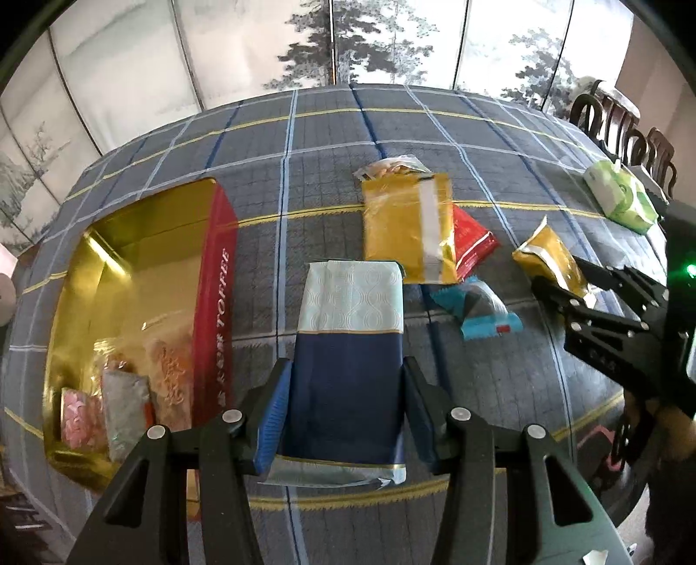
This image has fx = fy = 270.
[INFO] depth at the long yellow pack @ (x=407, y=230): 18.1 cm.
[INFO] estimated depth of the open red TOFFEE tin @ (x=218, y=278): 16.2 cm.
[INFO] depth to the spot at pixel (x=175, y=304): 18.6 cm.
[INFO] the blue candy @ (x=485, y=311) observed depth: 15.0 cm.
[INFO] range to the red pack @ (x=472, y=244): 19.2 cm.
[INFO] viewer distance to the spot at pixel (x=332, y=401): 10.4 cm.
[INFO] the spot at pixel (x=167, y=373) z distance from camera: 13.8 cm.
